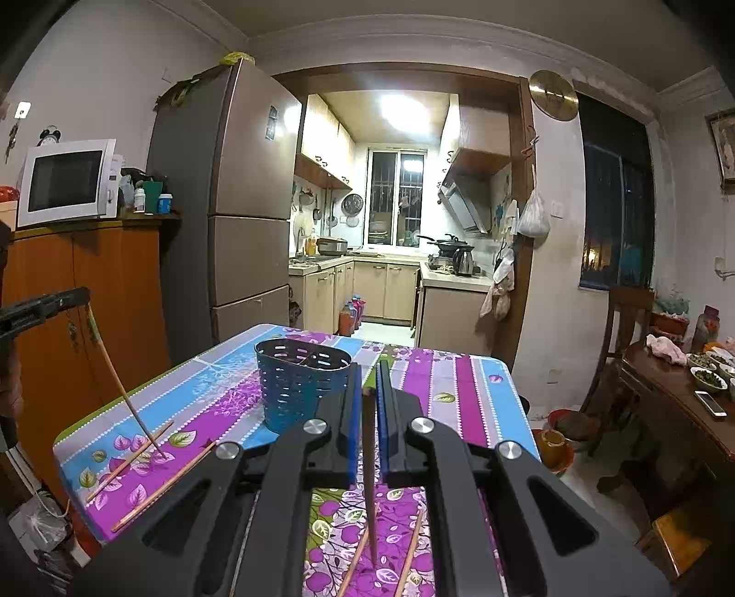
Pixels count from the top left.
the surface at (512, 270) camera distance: 57 inches
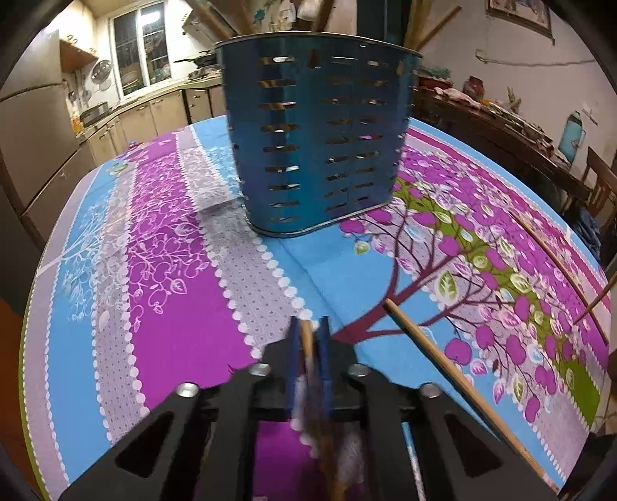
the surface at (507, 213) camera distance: 8 inches
